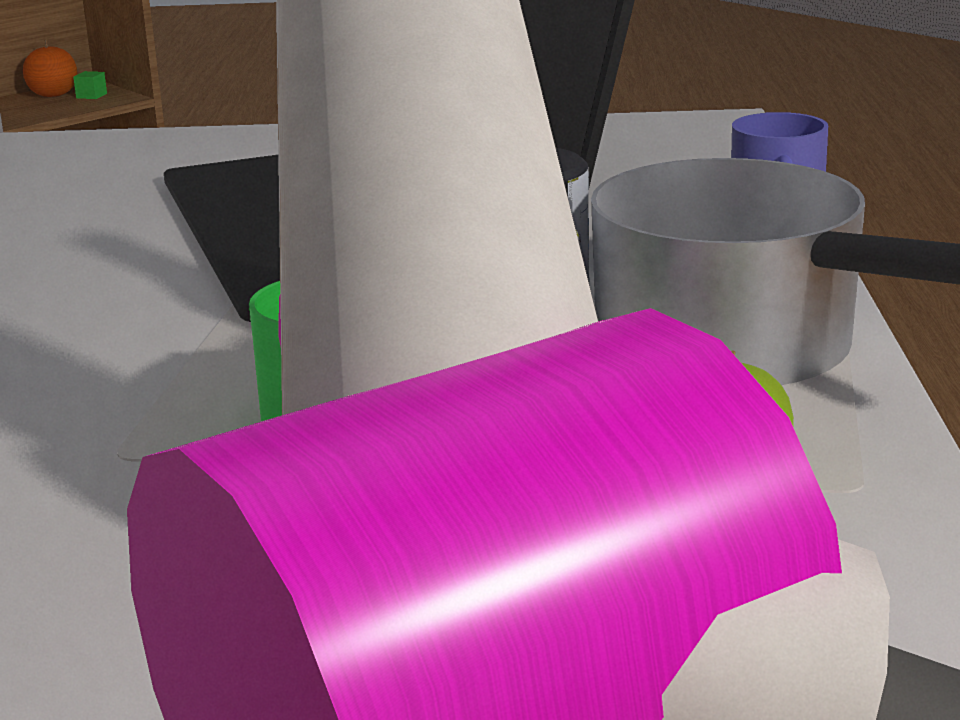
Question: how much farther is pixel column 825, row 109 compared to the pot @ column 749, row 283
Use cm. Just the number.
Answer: 301.6

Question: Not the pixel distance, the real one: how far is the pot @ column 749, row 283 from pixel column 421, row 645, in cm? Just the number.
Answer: 70.8

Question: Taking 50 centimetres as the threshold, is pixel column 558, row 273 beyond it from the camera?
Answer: No

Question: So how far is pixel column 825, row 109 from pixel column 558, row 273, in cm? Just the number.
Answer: 374.6

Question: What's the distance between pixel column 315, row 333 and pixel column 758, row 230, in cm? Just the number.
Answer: 78.6

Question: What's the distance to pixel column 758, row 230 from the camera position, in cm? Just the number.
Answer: 109.3

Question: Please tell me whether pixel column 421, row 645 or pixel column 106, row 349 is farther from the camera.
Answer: pixel column 106, row 349

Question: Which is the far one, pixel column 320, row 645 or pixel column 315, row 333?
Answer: pixel column 315, row 333

